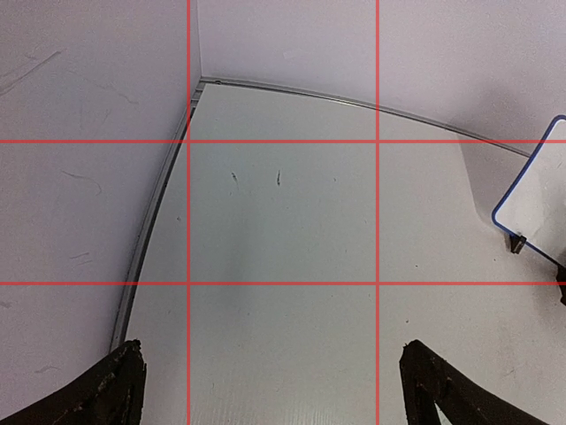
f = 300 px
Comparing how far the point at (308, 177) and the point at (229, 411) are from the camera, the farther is the point at (308, 177).
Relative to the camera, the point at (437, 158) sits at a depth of 490 millimeters.
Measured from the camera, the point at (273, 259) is 369 millimeters away.
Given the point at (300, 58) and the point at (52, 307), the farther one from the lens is the point at (300, 58).
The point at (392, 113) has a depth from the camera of 552 millimeters.
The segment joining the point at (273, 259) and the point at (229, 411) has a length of 190 millimeters.
